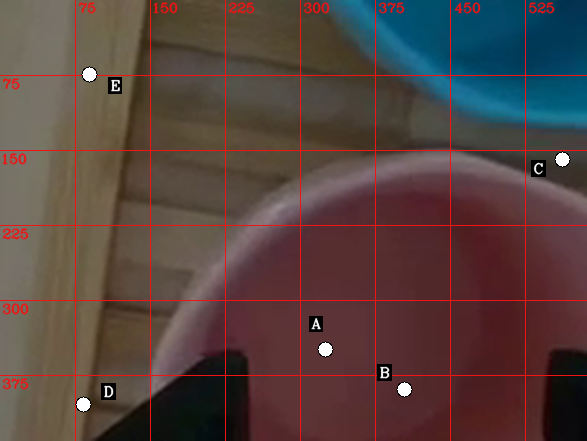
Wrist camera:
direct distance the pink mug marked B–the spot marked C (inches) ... 3
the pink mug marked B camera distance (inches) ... 9
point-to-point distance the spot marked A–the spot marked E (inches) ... 3
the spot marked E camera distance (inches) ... 9
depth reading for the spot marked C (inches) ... 10
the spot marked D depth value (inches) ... 9
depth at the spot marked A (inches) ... 9
